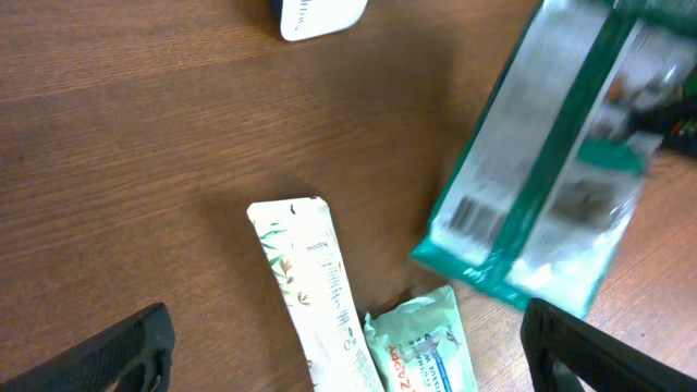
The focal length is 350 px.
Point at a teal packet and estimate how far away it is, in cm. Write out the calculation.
Pixel: (534, 210)
Edges: (489, 99), (644, 173)
Apparent size = √((644 - 489)² + (173 - 99)²) = 172 px
Actual size ≈ 12.5 cm
Distance from the camera = focal length × actual size / apparent size = 350 × 12.5 / 172 = 25.4 cm
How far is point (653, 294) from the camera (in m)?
0.406
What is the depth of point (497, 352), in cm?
31.4
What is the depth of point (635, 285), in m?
0.400
